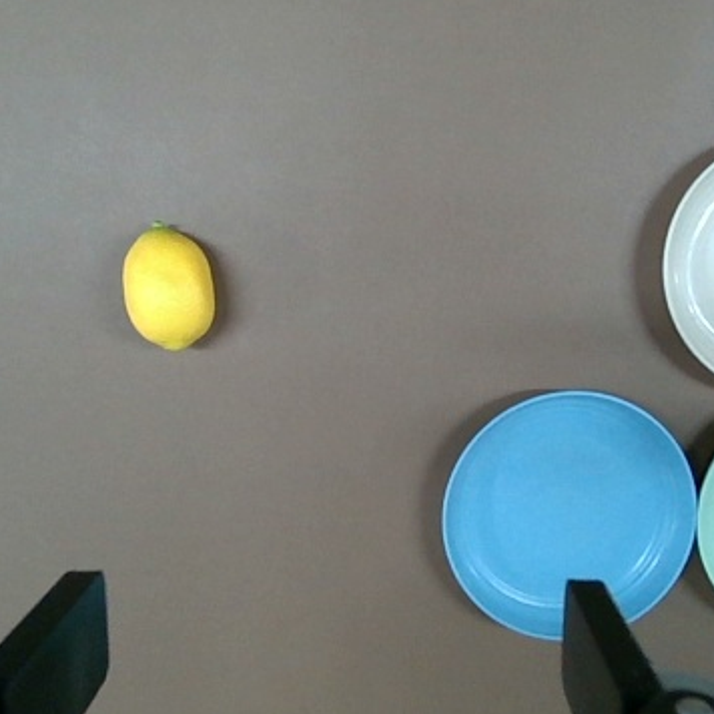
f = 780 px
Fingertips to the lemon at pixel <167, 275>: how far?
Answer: 39.7 centimeters
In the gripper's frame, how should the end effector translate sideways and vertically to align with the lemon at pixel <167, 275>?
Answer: left 13.7 centimeters, up 6.2 centimeters
